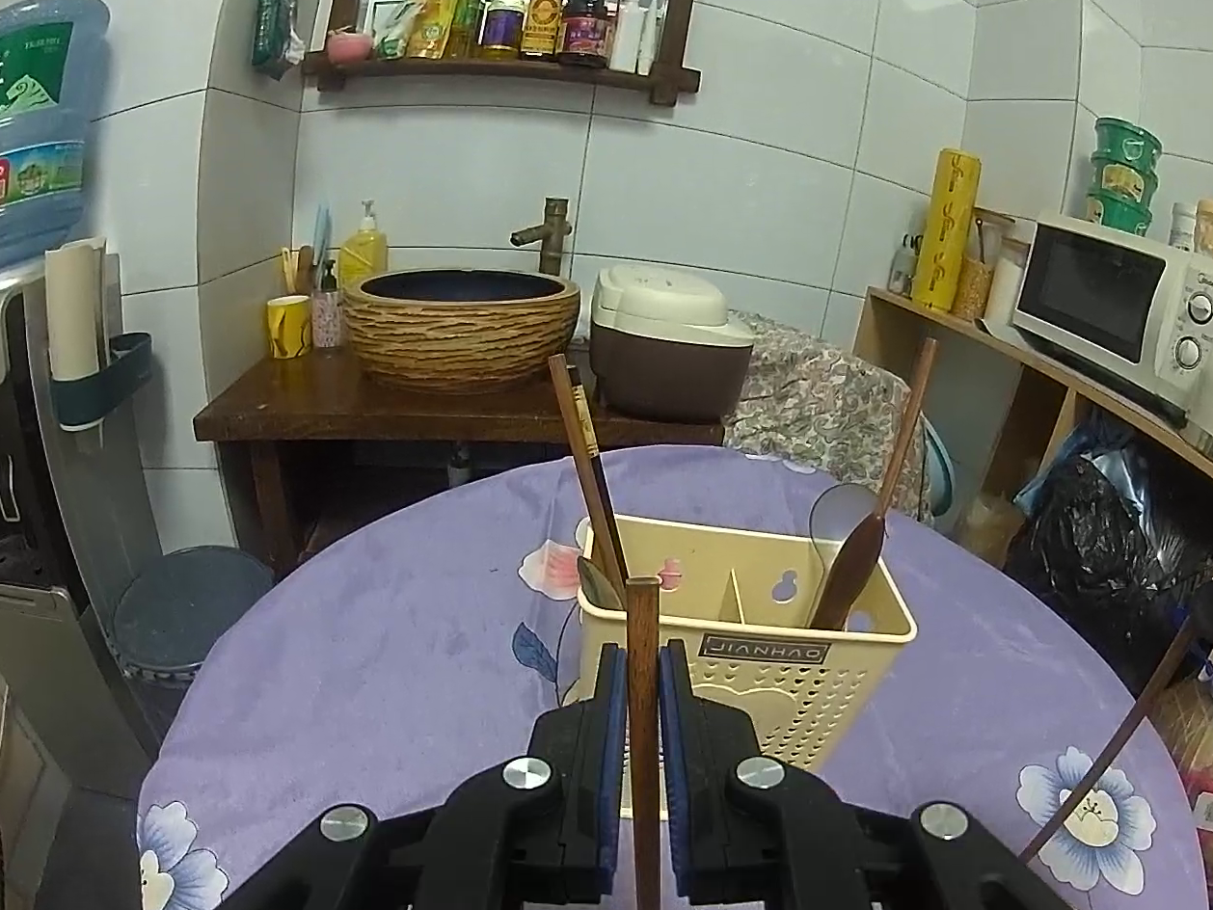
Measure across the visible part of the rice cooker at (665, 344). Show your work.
Actual size ≈ 22.1 cm
Edge pixels: (591, 334), (750, 357)
Apparent size = sqrt((750 - 591)^2 + (357 - 334)^2) = 161 px
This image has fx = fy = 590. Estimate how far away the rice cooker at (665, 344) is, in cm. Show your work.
Depth = focal length * actual size / apparent size = 590 * 22.1 / 161 = 81.0 cm
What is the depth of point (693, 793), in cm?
7.5
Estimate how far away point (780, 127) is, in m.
1.05
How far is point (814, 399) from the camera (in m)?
0.86
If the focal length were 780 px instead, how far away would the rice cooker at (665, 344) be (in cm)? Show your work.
Depth = focal length * actual size / apparent size = 780 * 22.1 / 161 = 107.1 cm
